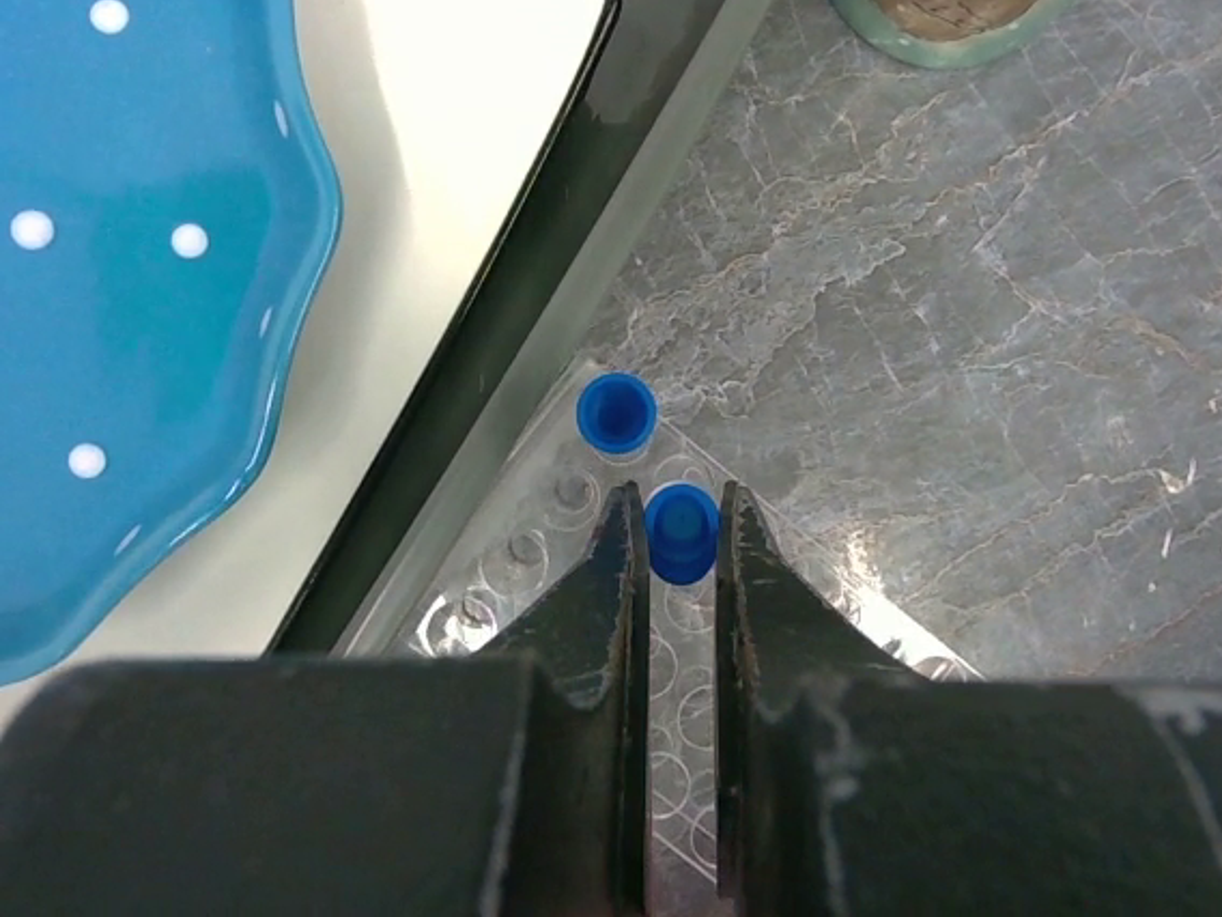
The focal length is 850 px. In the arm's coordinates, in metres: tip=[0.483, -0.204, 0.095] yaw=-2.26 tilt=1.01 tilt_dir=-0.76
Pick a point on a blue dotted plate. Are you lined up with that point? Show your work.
Blue dotted plate: at (168, 190)
Where the gripper would land if it went straight down: (691, 509)
Offset right in the picture: about -0.103 m
Offset up in the picture: about 0.064 m
Picture right, in the arm's axes = (cos(yaw), sin(yaw)) = (cos(-2.26), sin(-2.26)) = (-0.636, -0.772)
Picture up, in the arm's axes = (-sin(yaw), cos(yaw)) = (0.772, -0.636)
Move = offset right * picture right + offset up * picture up = -0.103 * (-0.636, -0.772) + 0.064 * (0.772, -0.636) = (0.115, 0.039) m
Target = tip + move = (0.483, -0.204) + (0.115, 0.039) = (0.598, -0.165) m
Length of the move = sqrt(0.115^2 + 0.039^2) = 0.121 m
Lined up (within 0.02 m)? 0.121 >= 0.02, so no
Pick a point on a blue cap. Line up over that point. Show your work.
Blue cap: at (680, 513)
Where the gripper would land if it went straight down: (691, 509)
Offset right in the picture: about -0.003 m
Offset up in the picture: about -0.001 m
Picture right, in the arm's axes = (cos(yaw), sin(yaw)) = (cos(-2.26), sin(-2.26)) = (-0.636, -0.772)
Picture up, in the arm's axes = (-sin(yaw), cos(yaw)) = (0.772, -0.636)
Move = offset right * picture right + offset up * picture up = -0.003 * (-0.636, -0.772) + (-0.001) * (0.772, -0.636) = (0.001, 0.003) m
Target = tip + move = (0.483, -0.204) + (0.001, 0.003) = (0.484, -0.201) m
Length of the move = sqrt(0.001^2 + 0.003^2) = 0.003 m
Lined up to begin with (within 0.02 m)? 0.003 < 0.02, so yes
